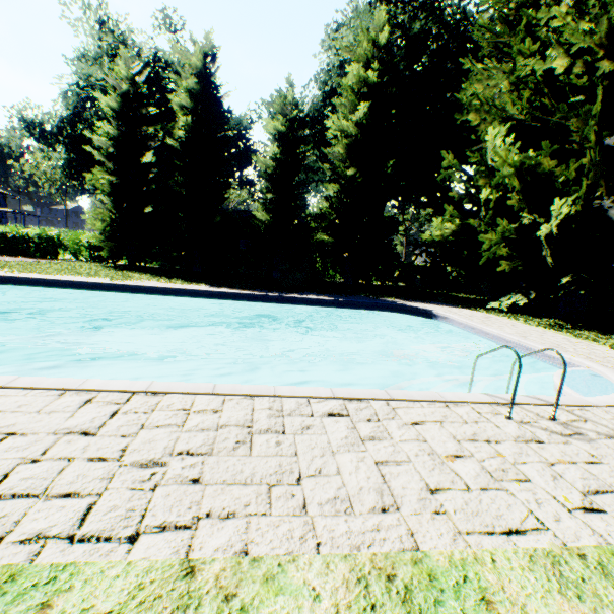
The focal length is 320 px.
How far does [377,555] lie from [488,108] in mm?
20992

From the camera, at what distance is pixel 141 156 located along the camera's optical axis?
784 inches

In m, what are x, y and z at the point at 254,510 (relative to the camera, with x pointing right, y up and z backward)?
(-0.41, -1.56, -2.44)

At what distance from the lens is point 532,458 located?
11.7 feet

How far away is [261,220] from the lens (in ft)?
69.2

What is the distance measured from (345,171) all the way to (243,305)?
11740mm

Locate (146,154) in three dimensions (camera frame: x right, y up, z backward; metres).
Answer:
(-10.52, 9.95, -21.26)

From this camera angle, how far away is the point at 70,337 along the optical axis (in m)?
13.4

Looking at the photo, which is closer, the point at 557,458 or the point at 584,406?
the point at 557,458

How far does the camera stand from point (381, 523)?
8.05 feet

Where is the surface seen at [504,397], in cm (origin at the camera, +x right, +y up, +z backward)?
(308, -141, -510)

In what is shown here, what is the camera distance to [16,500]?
7.56ft

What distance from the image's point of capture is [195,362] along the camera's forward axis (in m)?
12.2

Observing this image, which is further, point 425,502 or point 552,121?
point 552,121

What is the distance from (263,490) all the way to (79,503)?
1.36 meters

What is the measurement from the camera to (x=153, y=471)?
275cm

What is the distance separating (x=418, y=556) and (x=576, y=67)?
61.4ft

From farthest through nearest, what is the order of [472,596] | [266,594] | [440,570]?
[440,570]
[472,596]
[266,594]

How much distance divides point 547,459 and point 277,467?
2959mm

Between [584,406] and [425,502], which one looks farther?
[584,406]

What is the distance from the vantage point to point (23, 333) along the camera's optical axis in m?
13.1

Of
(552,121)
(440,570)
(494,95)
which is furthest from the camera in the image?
(494,95)

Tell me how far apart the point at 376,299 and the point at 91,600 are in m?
15.3
